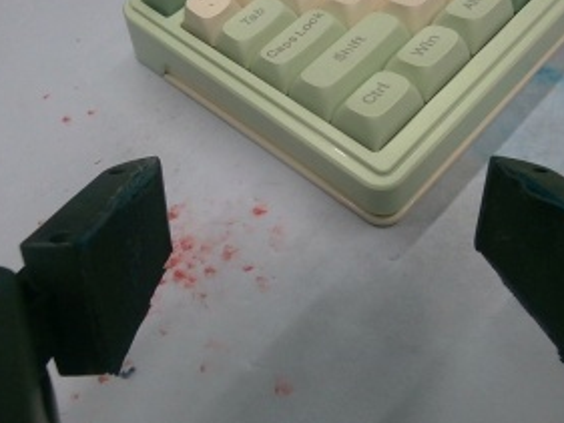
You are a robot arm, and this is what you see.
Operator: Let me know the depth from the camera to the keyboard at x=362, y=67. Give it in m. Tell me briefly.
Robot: The depth of the keyboard at x=362, y=67 is 0.133 metres.
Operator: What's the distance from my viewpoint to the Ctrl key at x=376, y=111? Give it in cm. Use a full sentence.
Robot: The distance from the camera to the Ctrl key at x=376, y=111 is 12.2 centimetres.
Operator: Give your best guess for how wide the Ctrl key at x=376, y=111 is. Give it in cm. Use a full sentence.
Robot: The physical width of the Ctrl key at x=376, y=111 comes out to 2.3 centimetres.
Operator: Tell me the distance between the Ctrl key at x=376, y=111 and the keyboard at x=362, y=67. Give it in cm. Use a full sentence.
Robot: The distance from the Ctrl key at x=376, y=111 to the keyboard at x=362, y=67 is 1.9 centimetres.
